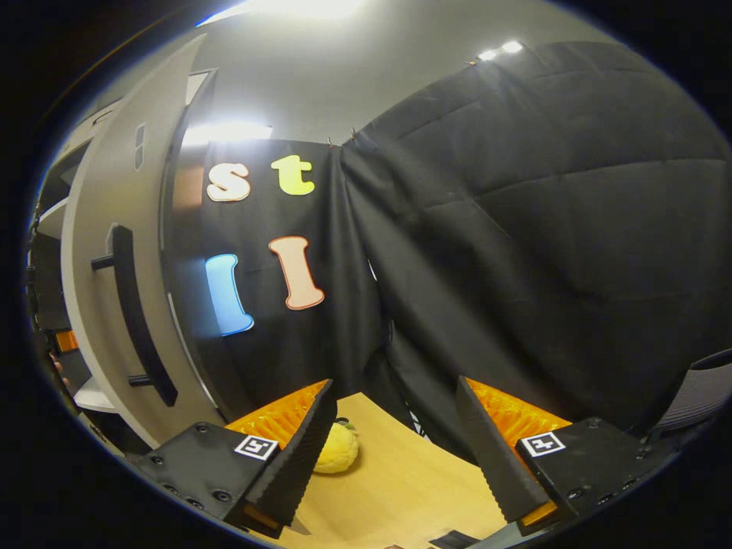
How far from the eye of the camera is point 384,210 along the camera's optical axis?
0.950 meters

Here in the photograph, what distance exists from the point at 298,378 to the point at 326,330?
9.14 inches

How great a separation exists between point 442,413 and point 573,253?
73.3cm

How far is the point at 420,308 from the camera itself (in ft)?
2.674

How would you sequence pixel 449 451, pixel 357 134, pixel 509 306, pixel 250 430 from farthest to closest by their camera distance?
pixel 357 134 > pixel 449 451 > pixel 509 306 > pixel 250 430

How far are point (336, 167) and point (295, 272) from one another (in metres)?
0.686

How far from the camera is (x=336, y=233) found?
105.7cm

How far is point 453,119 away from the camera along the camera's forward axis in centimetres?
65.1

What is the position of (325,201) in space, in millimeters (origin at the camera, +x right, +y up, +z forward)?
(-194, 382, 1089)

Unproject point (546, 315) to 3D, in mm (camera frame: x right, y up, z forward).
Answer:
(448, -116, 491)

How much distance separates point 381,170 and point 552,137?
69.1 cm

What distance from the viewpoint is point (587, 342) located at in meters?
0.393

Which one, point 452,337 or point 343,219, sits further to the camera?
point 343,219

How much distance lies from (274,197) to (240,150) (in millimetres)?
334

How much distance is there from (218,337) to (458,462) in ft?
2.129

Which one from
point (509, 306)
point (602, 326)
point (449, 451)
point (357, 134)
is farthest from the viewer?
point (357, 134)

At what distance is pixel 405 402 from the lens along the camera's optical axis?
2.985 ft

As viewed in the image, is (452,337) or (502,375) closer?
(502,375)

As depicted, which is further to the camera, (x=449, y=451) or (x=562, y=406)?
(x=449, y=451)

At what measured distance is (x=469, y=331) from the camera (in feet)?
2.226

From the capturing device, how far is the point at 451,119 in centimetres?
65.5

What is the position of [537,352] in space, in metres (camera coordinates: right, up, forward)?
(0.445, -0.234, 0.504)

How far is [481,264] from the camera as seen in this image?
63.5cm
